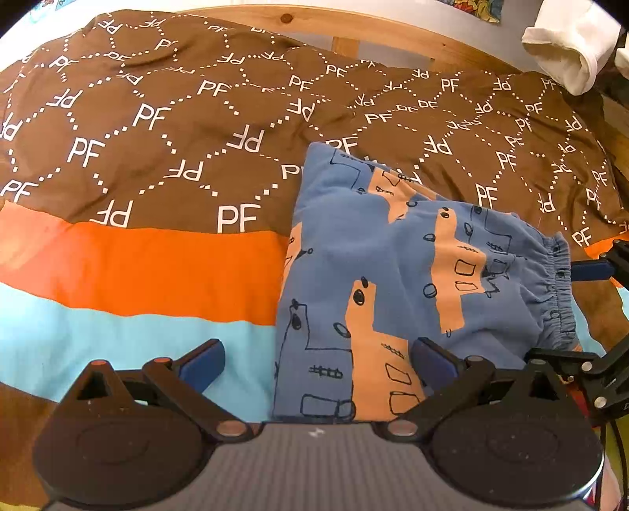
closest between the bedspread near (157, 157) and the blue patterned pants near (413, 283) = the blue patterned pants
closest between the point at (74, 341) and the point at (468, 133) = the point at (74, 341)
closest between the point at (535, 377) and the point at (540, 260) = the point at (535, 377)
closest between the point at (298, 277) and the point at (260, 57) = the point at (298, 277)
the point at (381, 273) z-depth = 16 centimetres
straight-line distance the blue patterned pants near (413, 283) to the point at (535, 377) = 10 centimetres
